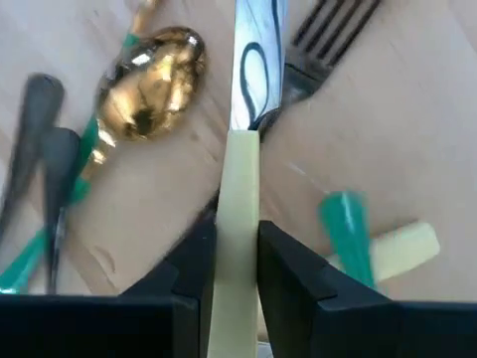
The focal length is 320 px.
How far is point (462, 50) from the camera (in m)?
0.155
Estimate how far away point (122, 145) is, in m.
0.174
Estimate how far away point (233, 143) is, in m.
0.107
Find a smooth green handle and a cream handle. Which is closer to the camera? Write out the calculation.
Smooth green handle: pixel (343, 210), depth: about 16.6 cm
Cream handle: pixel (235, 308), depth: about 9.7 cm
Compare the depths: 9.7 < 16.6
Answer: cream handle
